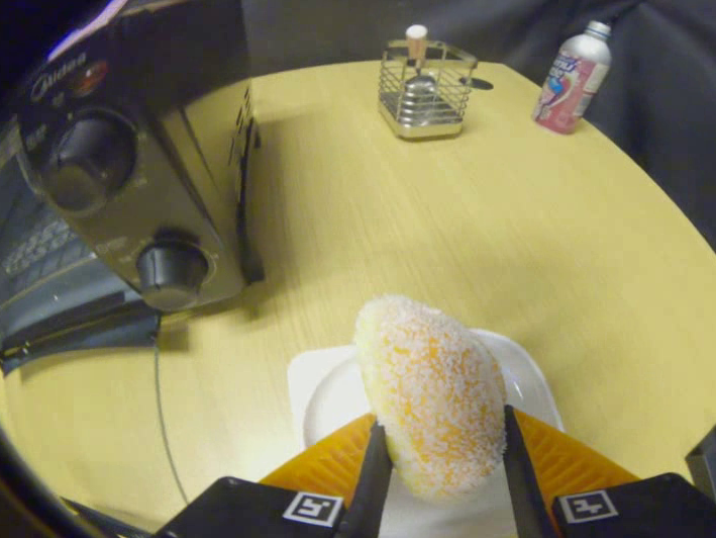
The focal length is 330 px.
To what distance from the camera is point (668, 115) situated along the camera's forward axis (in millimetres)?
274

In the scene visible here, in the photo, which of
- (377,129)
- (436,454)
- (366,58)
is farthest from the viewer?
(366,58)

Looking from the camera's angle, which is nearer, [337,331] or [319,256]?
[337,331]

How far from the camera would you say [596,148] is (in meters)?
0.303

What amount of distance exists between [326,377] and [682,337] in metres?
0.271

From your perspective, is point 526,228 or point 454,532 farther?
point 526,228

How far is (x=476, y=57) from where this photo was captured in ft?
1.577

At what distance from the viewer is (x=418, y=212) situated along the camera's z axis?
9.58 inches

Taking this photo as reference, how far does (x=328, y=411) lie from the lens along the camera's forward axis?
15.7 centimetres

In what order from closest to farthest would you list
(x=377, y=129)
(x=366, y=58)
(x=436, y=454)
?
(x=436, y=454)
(x=377, y=129)
(x=366, y=58)

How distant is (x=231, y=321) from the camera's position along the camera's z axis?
0.657 ft

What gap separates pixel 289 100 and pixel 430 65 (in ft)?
0.705

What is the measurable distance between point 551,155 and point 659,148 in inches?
9.93

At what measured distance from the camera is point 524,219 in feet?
0.773

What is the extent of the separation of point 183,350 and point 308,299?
0.312 feet

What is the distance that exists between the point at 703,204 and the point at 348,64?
621 mm

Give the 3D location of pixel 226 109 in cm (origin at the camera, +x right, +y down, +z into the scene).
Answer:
(-8.8, -10.8, 16.8)

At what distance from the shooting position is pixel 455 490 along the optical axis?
89 millimetres

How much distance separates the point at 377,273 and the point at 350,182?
10.2 cm

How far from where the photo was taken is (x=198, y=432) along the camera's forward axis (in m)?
0.161

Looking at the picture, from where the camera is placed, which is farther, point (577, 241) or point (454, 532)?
point (577, 241)

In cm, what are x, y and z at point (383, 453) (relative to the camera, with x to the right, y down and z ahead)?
(0.5, 7.7, 10.5)

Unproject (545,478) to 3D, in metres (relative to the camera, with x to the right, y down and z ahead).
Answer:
(0.050, 0.072, 0.067)
